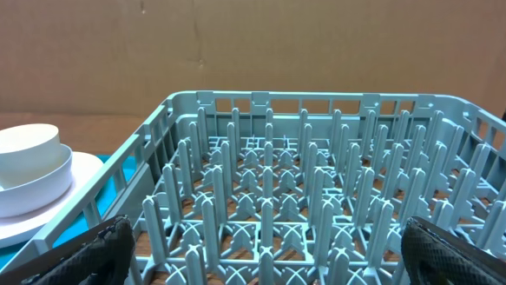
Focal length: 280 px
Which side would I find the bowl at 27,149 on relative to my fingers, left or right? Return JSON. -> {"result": "left"}
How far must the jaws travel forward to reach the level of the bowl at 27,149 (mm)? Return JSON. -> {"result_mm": 209}
